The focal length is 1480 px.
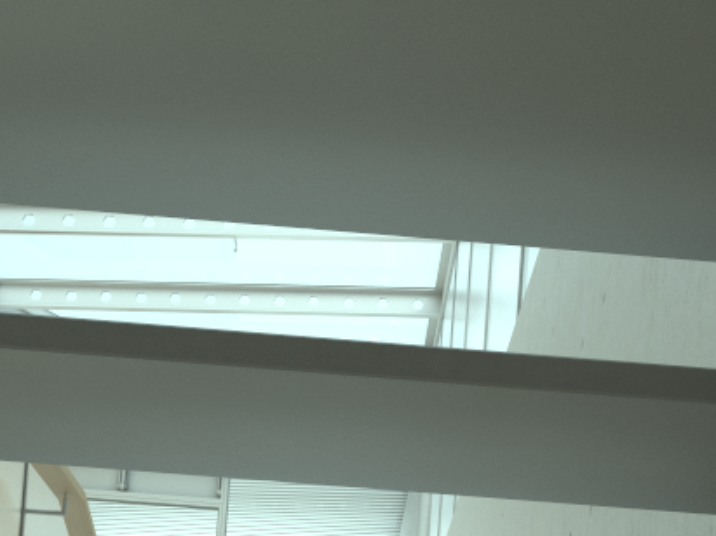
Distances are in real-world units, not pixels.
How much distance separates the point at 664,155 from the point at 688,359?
1.18 metres

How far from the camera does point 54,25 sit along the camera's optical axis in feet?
4.61

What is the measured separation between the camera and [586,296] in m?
4.06

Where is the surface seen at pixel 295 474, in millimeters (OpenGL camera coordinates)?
(-88, -272, -2082)

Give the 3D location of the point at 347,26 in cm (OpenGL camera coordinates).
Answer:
(-1, 19, -137)

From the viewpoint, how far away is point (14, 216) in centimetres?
1200

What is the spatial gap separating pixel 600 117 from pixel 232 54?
0.33 metres

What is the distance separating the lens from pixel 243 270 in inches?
522

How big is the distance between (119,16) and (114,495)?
13.6m

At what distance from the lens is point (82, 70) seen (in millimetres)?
1469

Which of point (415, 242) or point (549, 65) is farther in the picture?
point (415, 242)

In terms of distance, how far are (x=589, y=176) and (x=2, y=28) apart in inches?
22.1

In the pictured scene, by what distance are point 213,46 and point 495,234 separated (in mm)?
427

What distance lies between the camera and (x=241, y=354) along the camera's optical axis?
1.69 m

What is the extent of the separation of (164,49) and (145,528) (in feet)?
44.4

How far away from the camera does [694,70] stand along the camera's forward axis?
1383 mm

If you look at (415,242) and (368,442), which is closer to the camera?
(368,442)

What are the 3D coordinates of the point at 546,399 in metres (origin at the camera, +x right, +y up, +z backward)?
(0.21, -0.14, -1.71)

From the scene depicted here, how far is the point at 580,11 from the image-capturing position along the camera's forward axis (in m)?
1.32

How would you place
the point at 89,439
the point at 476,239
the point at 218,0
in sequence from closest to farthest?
the point at 218,0 → the point at 476,239 → the point at 89,439

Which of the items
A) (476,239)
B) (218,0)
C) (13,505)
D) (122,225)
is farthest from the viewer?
(122,225)

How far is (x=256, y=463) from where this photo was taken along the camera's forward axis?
2.05 metres
